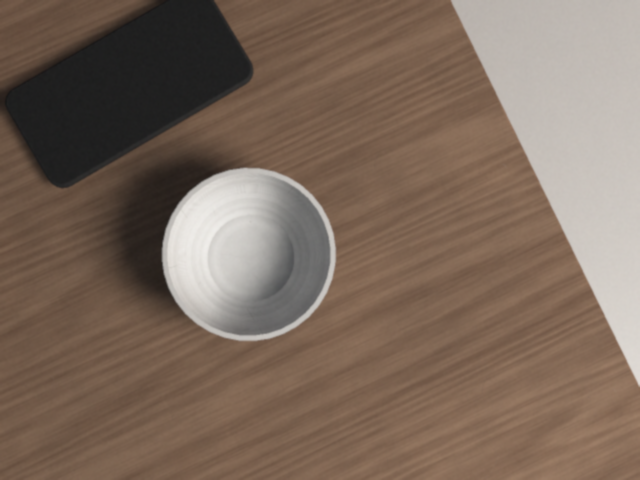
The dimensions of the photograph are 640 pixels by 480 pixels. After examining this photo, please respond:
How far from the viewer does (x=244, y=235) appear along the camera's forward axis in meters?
0.72

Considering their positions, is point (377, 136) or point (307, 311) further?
point (377, 136)

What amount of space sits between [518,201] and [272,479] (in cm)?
23.6

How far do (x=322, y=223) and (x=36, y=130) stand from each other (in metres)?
0.19

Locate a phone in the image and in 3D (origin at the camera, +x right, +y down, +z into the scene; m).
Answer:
[128, 88], at (-0.121, -0.096, 0.727)

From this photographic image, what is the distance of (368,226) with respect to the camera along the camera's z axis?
0.73 m

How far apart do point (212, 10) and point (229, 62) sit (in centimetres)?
3.5

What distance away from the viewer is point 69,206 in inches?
28.64

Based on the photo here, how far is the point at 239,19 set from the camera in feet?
2.43

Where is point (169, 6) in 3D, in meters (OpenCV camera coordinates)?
(-0.096, -0.149, 0.732)

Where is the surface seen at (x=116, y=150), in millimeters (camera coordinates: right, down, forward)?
(-128, -56, 723)

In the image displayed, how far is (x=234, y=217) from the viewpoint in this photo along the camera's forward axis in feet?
2.38

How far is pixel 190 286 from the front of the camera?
2.318ft

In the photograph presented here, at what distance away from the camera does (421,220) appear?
0.73 m

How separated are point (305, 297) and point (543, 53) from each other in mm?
1110

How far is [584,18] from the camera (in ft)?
5.64

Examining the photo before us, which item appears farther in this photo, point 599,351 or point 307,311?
point 599,351
